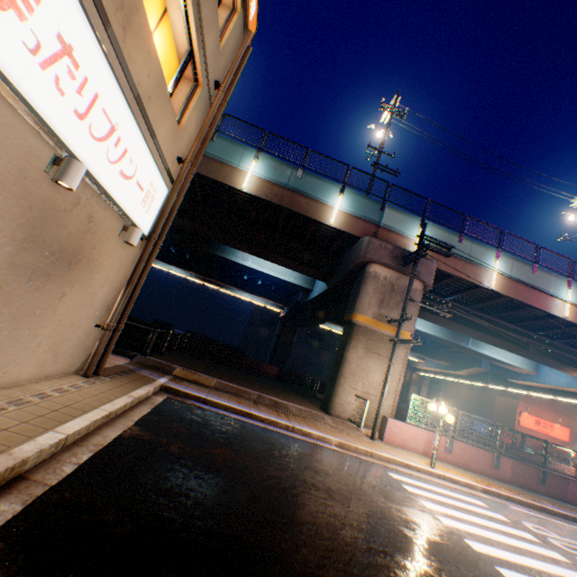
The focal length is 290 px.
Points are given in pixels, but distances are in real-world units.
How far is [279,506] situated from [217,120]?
10.4 metres

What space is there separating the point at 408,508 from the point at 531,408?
128 feet

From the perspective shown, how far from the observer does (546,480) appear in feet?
42.0

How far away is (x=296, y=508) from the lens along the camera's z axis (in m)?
4.65

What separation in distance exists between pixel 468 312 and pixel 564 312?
4881 mm

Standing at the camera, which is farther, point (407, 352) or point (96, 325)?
point (407, 352)

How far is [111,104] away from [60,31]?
124 centimetres

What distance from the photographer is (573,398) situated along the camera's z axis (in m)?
24.1

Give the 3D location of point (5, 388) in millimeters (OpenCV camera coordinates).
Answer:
(-4787, 1687, 4887)

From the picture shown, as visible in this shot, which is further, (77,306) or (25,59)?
(77,306)

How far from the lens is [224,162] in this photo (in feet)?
50.2

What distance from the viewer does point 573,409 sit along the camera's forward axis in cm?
3488

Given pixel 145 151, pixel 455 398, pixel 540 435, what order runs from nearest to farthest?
1. pixel 145 151
2. pixel 540 435
3. pixel 455 398

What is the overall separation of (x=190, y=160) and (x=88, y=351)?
231 inches

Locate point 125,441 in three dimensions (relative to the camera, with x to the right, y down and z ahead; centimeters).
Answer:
(-279, 262, 495)

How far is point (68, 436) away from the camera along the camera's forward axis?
4.11m

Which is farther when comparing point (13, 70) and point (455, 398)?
point (455, 398)

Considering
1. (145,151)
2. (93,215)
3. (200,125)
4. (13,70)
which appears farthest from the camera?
(200,125)

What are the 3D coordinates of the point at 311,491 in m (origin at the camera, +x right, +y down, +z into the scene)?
(0.44, 3.86, 5.48)

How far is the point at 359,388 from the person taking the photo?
13664 millimetres

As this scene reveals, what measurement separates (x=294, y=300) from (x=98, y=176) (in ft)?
92.9

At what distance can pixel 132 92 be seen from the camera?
539 cm

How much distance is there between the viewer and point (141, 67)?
541 cm
